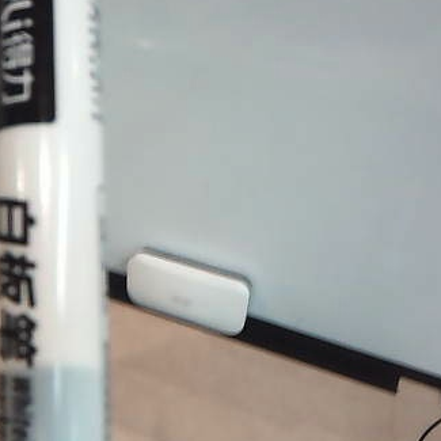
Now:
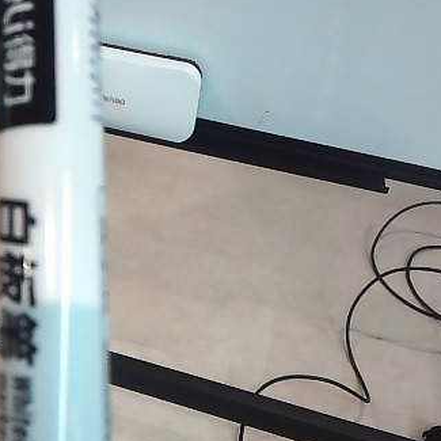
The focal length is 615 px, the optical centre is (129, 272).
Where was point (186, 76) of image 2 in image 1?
[238, 285]
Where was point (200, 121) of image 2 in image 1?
[249, 320]
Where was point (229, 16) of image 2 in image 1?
[271, 250]
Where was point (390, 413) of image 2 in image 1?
out of view
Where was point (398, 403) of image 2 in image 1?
out of view
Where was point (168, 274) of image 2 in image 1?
[241, 393]
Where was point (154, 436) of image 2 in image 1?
out of view
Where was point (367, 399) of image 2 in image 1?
out of view
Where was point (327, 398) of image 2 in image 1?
out of view
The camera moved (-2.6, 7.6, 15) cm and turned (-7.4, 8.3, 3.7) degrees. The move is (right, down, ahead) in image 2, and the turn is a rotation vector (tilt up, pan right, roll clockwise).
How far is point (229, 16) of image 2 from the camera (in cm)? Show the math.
Same point in image 1: (271, 250)
Lens distortion: small
With the camera's turn undone = (271, 250) rotated by (7.4, -8.3, -3.7) degrees = (177, 165)
Shift in y = 165 - 16 = 149 px
Pixels from centre = 165 - 272 = -107 px
Depth = (focal length * move down - pixels from centre * move ahead) / shift = (615 * 7.6 - (-107) * 15) / 149 = (4674 - (-1605)) / 149 = 6279 / 149 = 42.1 cm
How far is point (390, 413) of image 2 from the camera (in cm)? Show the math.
Same point in image 1: out of view, so can't triangulate
Depth by eye: about 109.3 cm
